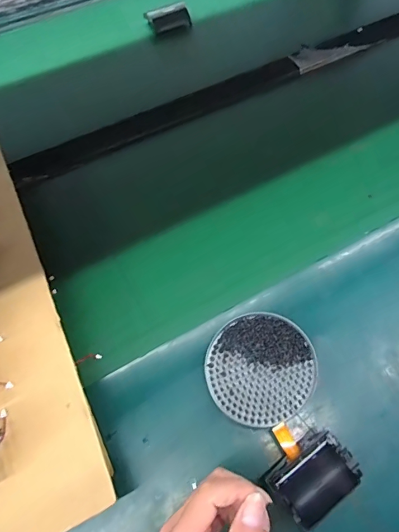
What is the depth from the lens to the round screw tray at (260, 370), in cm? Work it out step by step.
Opposite edges: (260, 312), (260, 428)
Actual size across the view ≈ 12.3 cm
Apparent size = 428 − 312 = 116 px
Focal length ≈ 400 px
Distance from the camera = focal length × actual size ÷ apparent size = 400 × 12.3 ÷ 116 = 42.4 cm
